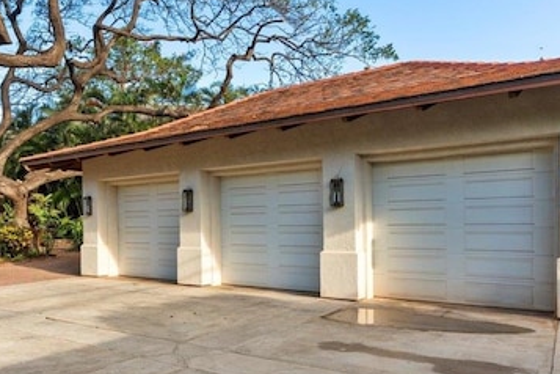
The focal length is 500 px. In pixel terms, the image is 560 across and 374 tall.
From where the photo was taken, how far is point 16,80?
2066cm

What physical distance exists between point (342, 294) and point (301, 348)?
3289mm

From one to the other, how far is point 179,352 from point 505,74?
5569 millimetres

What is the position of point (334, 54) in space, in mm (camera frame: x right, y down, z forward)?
(2104, -5269, 21059)

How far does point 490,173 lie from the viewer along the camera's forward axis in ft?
26.2

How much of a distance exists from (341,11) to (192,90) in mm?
7654

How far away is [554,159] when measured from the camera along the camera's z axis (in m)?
7.50

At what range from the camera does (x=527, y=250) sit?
766 cm

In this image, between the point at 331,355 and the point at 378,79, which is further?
the point at 378,79

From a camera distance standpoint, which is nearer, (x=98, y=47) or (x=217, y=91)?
(x=98, y=47)

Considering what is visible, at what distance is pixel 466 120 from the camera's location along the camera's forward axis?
7.81 m

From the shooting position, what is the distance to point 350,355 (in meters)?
5.05

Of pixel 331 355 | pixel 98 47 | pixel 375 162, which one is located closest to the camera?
pixel 331 355

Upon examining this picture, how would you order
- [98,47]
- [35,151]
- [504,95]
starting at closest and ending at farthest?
[504,95] < [98,47] < [35,151]

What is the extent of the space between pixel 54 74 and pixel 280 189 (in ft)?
52.5

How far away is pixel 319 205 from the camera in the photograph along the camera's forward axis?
9.33 m

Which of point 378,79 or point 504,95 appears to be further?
point 378,79

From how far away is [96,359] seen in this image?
4.79 m

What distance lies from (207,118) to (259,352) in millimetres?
6937

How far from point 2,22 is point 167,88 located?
8385 millimetres

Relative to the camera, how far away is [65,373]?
170 inches

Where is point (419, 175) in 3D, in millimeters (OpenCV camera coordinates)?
(2242, -168, 8586)

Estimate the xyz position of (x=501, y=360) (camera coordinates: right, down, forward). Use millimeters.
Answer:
(2101, 1676, 4991)
